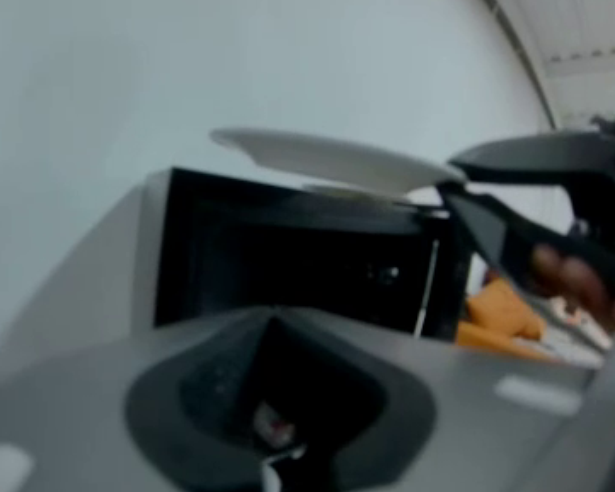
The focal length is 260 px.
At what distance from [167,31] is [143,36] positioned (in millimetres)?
53

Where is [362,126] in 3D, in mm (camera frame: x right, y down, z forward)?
(173, -351, 716)

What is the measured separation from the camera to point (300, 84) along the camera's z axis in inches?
22.39

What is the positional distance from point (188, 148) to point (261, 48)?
310 millimetres

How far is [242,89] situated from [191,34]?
0.17 meters

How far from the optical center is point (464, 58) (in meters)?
1.07

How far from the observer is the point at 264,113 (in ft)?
1.76

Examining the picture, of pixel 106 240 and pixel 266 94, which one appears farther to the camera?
pixel 266 94

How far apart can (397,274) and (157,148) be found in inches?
19.37

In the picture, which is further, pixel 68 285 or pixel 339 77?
pixel 339 77

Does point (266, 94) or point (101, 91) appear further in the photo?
point (266, 94)

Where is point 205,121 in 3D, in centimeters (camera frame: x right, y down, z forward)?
(-21.3, -25.7, 46.5)

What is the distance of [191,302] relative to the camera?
0.18m

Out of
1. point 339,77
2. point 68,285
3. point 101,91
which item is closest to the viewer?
point 101,91

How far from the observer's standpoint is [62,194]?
1.125ft

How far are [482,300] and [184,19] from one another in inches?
66.15

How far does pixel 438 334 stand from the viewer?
14.85 inches

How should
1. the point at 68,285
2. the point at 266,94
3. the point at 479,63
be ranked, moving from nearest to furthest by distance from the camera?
the point at 68,285, the point at 266,94, the point at 479,63

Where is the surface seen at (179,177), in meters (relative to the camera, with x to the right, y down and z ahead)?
(-0.085, -0.043, 0.153)

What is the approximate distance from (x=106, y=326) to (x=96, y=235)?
19.6 centimetres

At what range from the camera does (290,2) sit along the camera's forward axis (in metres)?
0.49

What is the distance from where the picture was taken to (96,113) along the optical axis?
1.103 feet

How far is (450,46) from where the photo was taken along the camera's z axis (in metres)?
0.97
